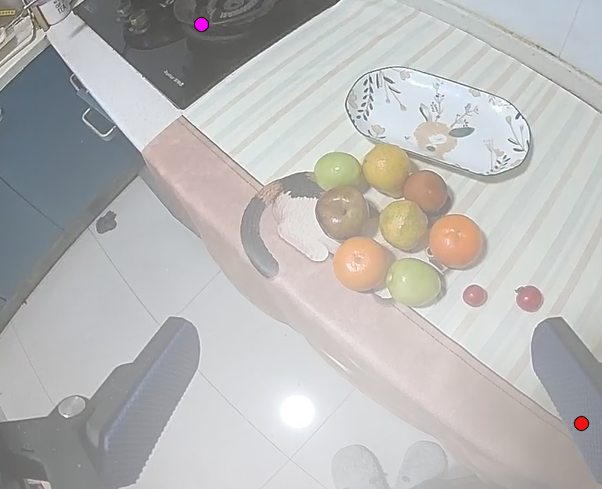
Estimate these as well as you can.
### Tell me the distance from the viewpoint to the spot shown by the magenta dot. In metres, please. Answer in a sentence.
The spot shown by the magenta dot appears at a camera distance of 0.663 metres.

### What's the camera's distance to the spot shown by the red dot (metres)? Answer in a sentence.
In this image, the depth of the spot shown by the red dot is roughly 0.073 metres.

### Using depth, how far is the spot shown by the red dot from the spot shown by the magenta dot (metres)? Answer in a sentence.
The distance from the spot shown by the red dot to the spot shown by the magenta dot is 0.786 metres.

